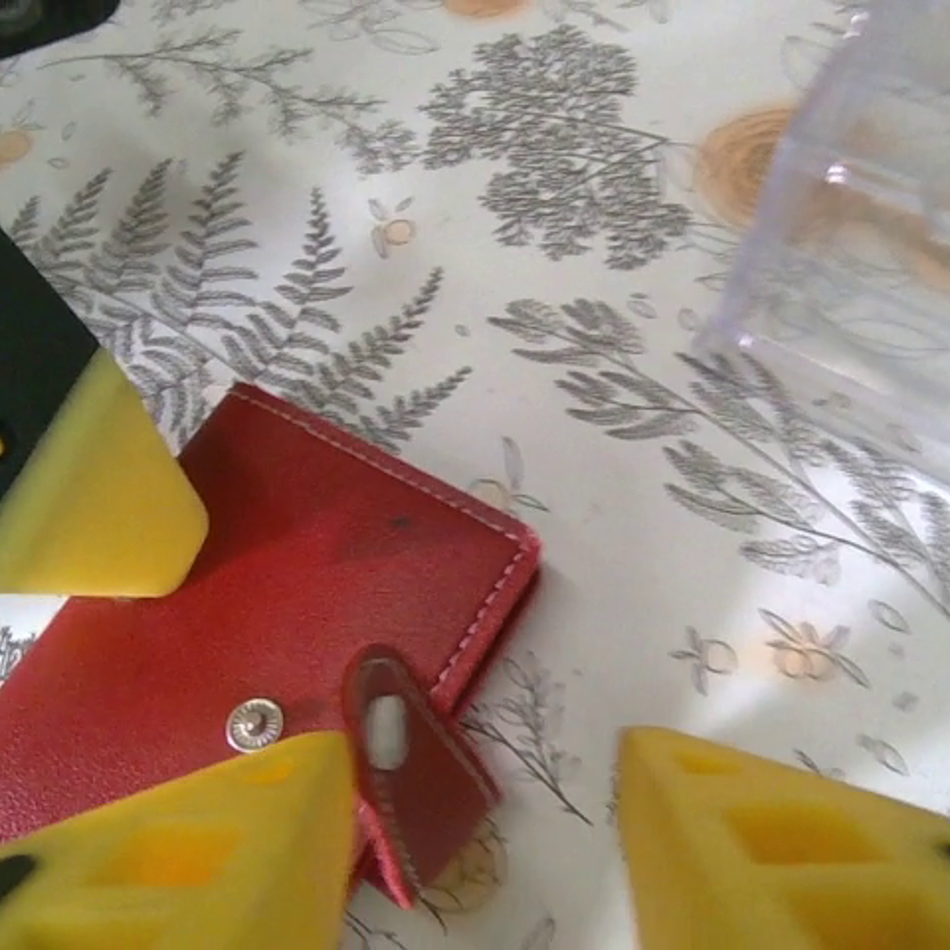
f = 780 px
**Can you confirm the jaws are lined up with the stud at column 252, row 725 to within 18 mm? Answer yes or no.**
No

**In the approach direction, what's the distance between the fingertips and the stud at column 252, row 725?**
Roughly 0.024 m ahead of the tips.

